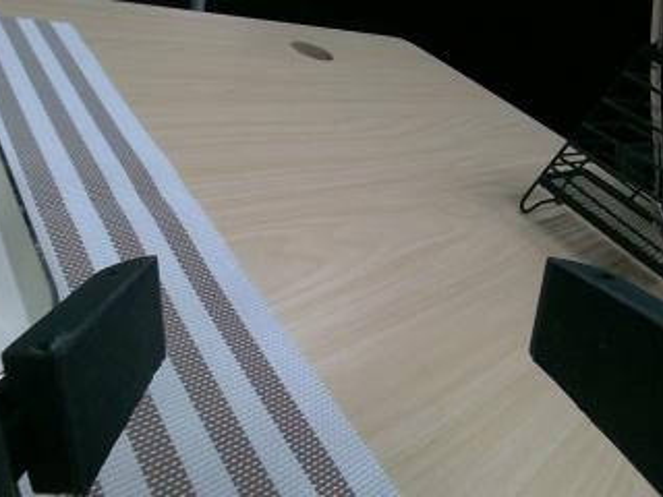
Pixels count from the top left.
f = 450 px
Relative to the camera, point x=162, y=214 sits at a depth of 21.8 cm.
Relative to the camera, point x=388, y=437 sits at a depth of 17.0 cm.
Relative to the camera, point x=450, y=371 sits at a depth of 20.6 cm.
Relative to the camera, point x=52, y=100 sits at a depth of 26.1 cm.
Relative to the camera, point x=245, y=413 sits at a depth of 15.7 cm.
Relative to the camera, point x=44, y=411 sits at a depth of 5.9 cm.
